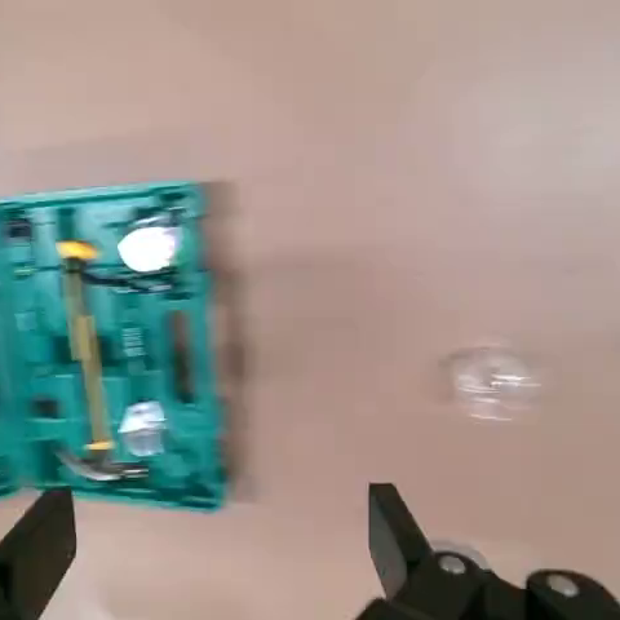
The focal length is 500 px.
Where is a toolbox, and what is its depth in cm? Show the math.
Pixel: (26, 348)
Edge pixels: (7, 199), (30, 485)
Span in the image = sqrt((30 - 7)**2 + (485 - 199)**2) = 287 px
Real span ~ 32.8 cm
Distance = focal length * real span / span in the image = 500 * 32.8 / 287 = 57.1 cm
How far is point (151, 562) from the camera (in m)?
0.627
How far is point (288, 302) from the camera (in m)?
0.512
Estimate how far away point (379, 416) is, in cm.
51.0
